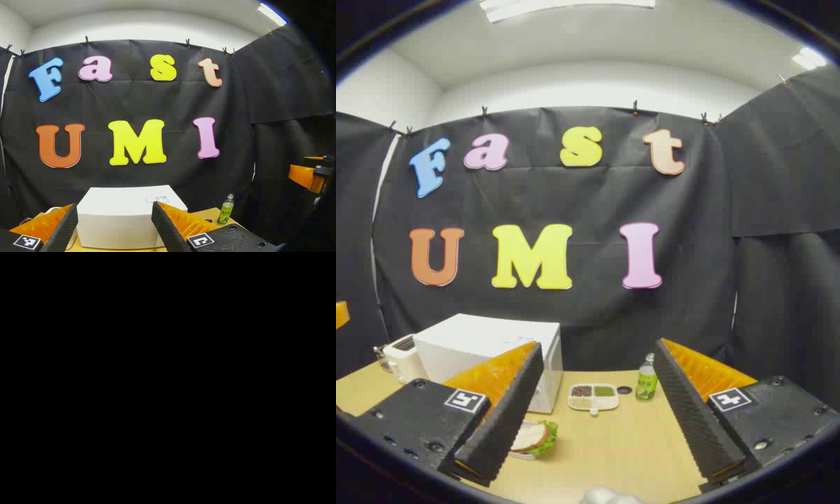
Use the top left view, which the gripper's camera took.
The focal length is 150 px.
From the look of it, the bottle at pixel (225, 210) is 57 cm from the camera.
Depth-wise, of the spot at (128, 27) and the white microwave oven at pixel (120, 218), the nearer is the white microwave oven at pixel (120, 218).
Weighing the spot at (82, 98) against the spot at (222, 106) for camera distance, the nearer is the spot at (82, 98).
